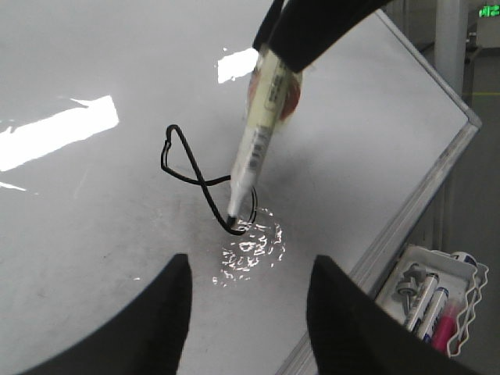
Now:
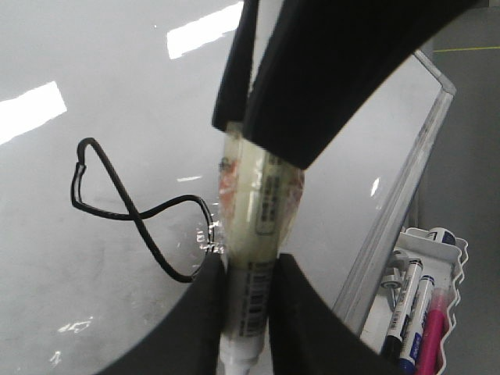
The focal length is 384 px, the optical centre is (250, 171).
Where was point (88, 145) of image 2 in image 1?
[173, 129]
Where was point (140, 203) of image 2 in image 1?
[206, 174]
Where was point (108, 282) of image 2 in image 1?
[182, 223]
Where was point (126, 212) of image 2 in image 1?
[196, 179]
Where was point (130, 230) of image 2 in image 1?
[197, 191]
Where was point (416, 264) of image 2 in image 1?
[433, 277]
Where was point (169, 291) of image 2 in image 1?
[221, 237]
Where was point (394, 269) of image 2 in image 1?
[411, 278]
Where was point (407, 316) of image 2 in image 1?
[419, 319]
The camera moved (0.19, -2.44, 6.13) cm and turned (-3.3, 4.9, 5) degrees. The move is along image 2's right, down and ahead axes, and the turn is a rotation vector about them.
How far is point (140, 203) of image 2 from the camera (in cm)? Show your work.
Same point in image 1: (206, 174)
Lens distortion: small
Without the rotation = (206, 174) rotated by (3.3, -4.9, -5) degrees = (172, 157)
Disparity in y = 157 − 203 = -46 px
Pixels from centre = 157 − 171 = -14 px
Depth = (focal length × move down − pixels from centre × move ahead) / disparity = (384 × (-2.44) − (-14) × 6.13) / (-46) = (-936.96 − (-85.82)) / (-46) = -851.14 / (-46) = 18.5 cm
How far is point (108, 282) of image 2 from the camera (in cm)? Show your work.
Same point in image 1: (182, 223)
Lens distortion: small
Without the rotation = (182, 223) rotated by (3.3, -4.9, -5) degrees = (152, 209)
Disparity in y = 209 − 282 = -73 px
Pixels from centre = 209 − 171 = 38 px
Depth = (focal length × move down − pixels from centre × move ahead) / disparity = (384 × (-2.44) − 38 × 6.13) / (-73) = (-936.96 − 232.94) / (-73) = -1169.9 / (-73) = 16.0 cm
